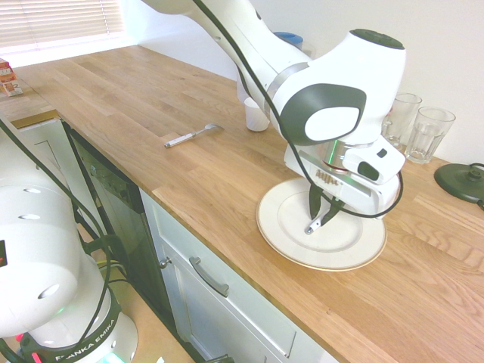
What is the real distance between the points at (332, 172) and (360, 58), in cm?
19.7
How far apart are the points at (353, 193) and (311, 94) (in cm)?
21.5
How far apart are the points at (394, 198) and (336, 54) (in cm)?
23.2
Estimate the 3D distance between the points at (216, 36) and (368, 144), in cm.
25.0
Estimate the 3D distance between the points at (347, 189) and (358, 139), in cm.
10.3
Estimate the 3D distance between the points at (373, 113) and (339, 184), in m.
0.142
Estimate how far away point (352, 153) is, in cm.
42.1
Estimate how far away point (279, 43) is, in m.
0.404
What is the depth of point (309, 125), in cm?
34.8
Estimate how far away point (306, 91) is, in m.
0.332
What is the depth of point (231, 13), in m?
0.347
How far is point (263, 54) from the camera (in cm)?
40.2
